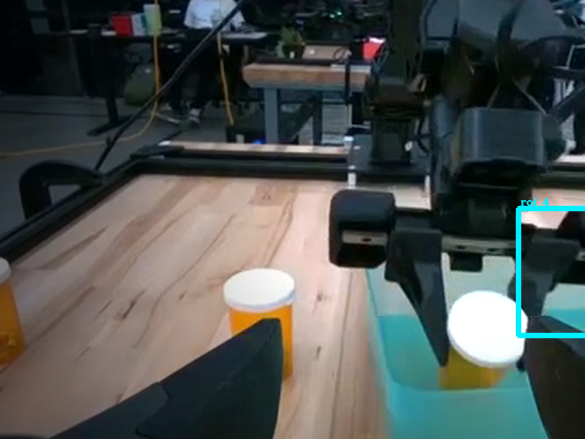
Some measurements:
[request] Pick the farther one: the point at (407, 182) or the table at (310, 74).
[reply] the table at (310, 74)
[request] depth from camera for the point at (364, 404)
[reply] 33.4 cm
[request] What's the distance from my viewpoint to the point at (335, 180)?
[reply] 76.3 cm
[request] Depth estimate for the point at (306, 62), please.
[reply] 182.8 cm
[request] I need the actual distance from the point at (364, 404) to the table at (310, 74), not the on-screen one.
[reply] 150.6 cm
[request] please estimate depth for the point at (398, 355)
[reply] 37.8 cm
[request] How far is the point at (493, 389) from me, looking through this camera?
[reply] 23.0 cm
